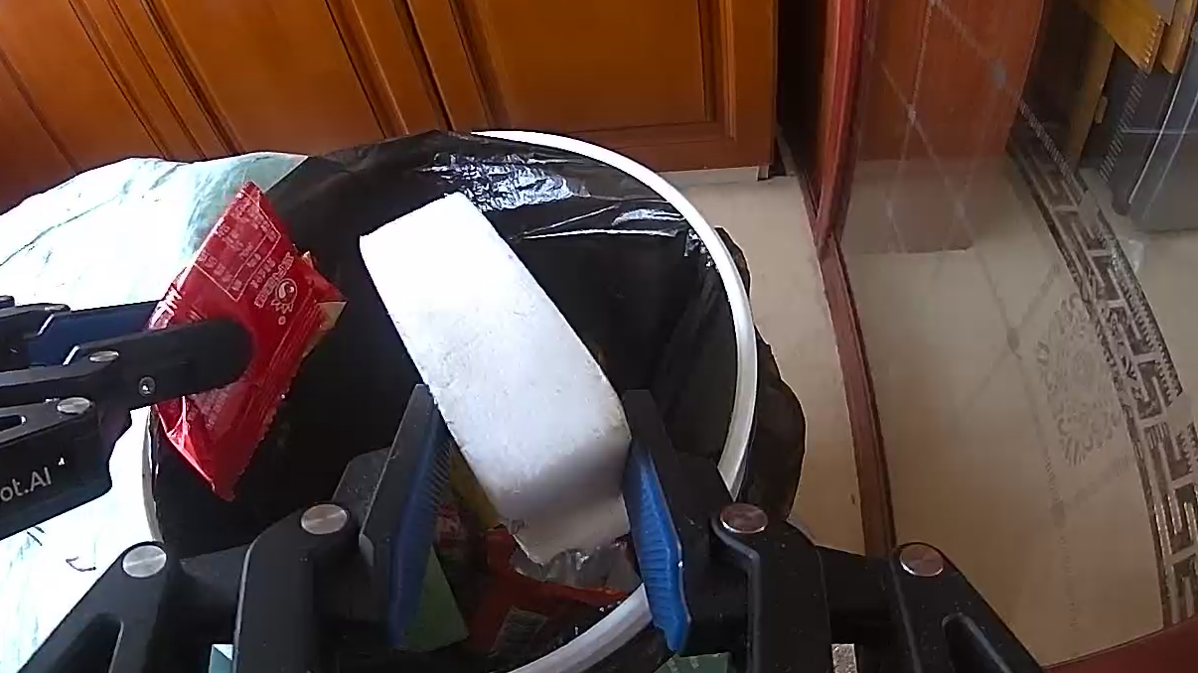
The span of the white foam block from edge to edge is 2.9 centimetres.
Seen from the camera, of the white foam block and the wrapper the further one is the wrapper.
